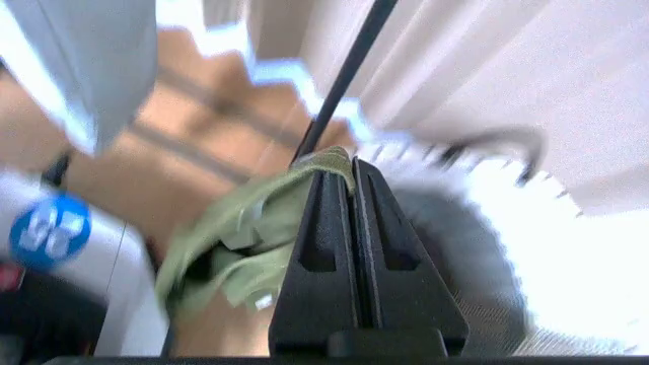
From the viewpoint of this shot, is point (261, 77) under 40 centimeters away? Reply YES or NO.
NO.
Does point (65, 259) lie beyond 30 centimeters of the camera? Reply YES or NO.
YES.
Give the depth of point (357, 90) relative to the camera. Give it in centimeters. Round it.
Roughly 84 centimeters.
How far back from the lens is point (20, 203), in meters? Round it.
Point (20, 203) sits about 0.48 meters away.
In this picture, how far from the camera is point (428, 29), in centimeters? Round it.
It's about 63 centimeters away.
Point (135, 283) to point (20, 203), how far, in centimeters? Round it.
Roughly 20 centimeters.
